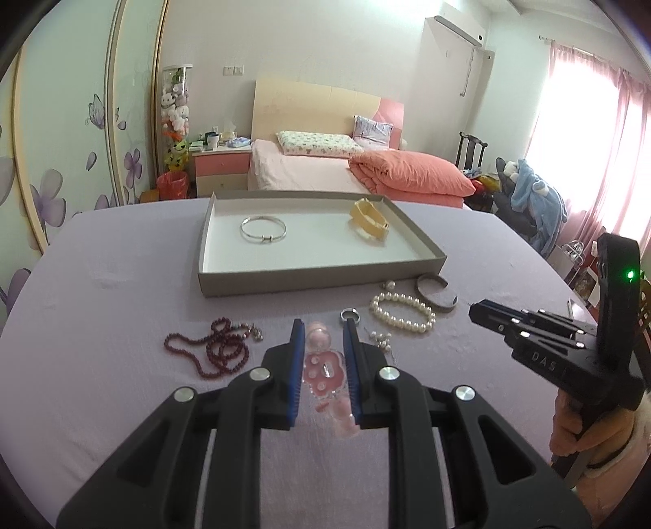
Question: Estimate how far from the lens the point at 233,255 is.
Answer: 12.1 in

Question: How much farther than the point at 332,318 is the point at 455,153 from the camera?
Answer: 96.9 in

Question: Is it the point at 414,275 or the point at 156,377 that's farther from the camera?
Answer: the point at 414,275

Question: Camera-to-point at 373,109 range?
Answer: 80.4 in

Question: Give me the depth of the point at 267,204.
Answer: 16.2 in

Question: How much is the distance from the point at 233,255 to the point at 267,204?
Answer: 5.4 in

